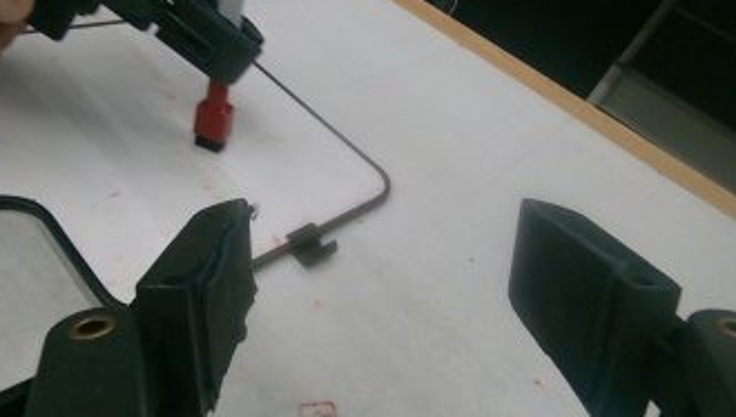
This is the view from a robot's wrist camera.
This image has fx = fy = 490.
**Guess how far the small black clip at (311, 246) is from the lens.**
Maybe 8.7 inches.

**Of the two, point (378, 150) and point (146, 10), which one is farther back?**
Point (378, 150) is deeper.

**Tell me the distance from the viewpoint to point (554, 282).**
It's roughly 3.6 inches from the lens.

**Please tell me whether point (344, 235) or point (607, 217) is farther from the camera.**
I'd go with point (607, 217).

**dist point (146, 10) to the small black clip at (311, 246)?**
Approximately 4.6 inches.

**Report the depth value at point (257, 217).**
The camera is 8.8 inches from point (257, 217).

**I want to know how far point (94, 137) is from the camera.**
Looks like 8.9 inches.

